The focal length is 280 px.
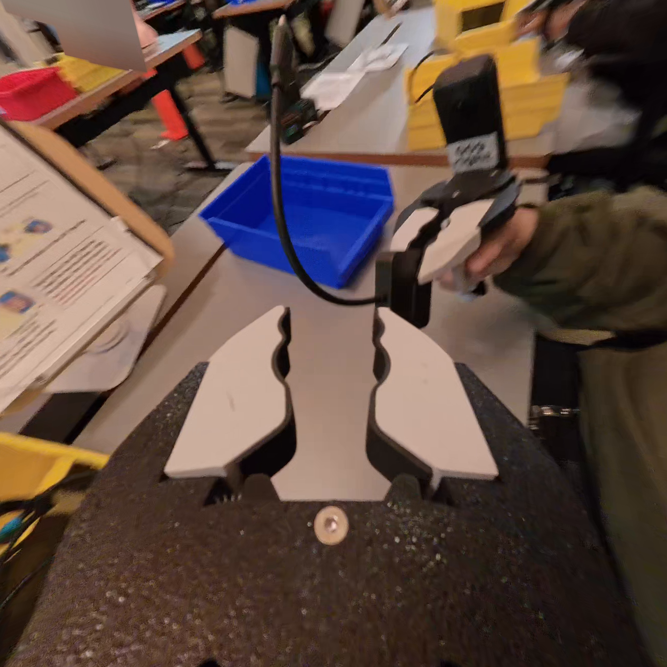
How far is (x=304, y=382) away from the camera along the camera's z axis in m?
0.405

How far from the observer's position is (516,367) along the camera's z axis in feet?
1.177

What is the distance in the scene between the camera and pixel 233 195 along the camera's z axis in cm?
55.2

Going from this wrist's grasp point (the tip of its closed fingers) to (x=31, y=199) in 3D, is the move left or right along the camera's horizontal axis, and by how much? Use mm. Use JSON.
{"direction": "left", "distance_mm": 385}

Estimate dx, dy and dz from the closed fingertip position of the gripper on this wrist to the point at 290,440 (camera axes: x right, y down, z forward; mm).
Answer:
(-11, 39, -68)

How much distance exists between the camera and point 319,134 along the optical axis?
779 mm

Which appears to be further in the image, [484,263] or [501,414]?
[484,263]

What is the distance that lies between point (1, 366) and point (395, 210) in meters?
0.648

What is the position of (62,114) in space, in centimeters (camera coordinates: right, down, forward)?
(-116.7, -94.6, 120.6)

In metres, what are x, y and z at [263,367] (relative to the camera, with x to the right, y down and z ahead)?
(-0.022, 0.011, 0.090)

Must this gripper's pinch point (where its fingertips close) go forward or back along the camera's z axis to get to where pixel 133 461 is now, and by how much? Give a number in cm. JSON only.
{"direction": "back", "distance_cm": 8.0}

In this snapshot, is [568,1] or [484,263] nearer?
[484,263]

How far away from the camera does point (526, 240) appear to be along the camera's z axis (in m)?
0.266

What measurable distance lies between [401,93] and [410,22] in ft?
2.357

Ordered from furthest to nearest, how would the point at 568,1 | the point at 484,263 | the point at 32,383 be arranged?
the point at 568,1
the point at 32,383
the point at 484,263

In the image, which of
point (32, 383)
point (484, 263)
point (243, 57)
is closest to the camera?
point (484, 263)

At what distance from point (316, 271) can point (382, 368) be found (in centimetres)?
38.8

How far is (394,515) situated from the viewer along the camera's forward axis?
51mm

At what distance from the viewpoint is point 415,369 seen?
0.089 metres

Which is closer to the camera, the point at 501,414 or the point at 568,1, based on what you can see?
the point at 501,414

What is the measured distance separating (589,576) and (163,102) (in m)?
3.876

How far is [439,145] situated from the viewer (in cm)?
63.2

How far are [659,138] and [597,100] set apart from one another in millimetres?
249

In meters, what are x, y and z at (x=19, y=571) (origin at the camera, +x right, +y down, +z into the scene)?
(-0.311, 0.236, 0.277)

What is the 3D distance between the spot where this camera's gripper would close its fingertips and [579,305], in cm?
32.3

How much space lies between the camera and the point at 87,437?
0.422m

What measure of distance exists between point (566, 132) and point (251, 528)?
119.1 centimetres
